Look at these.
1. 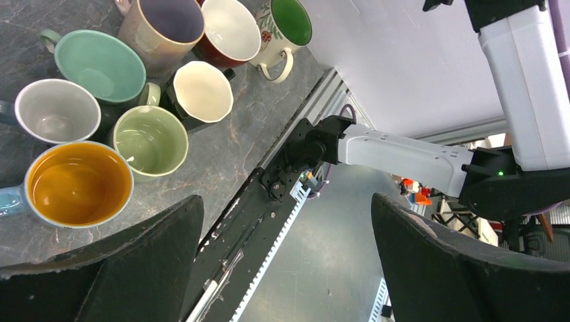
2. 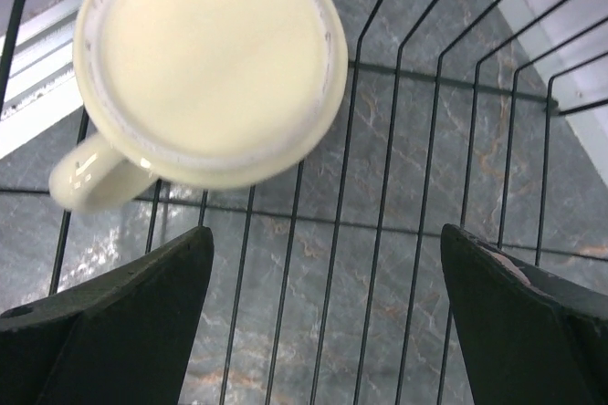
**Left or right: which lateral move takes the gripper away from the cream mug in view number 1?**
right

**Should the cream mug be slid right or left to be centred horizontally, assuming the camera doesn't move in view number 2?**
right

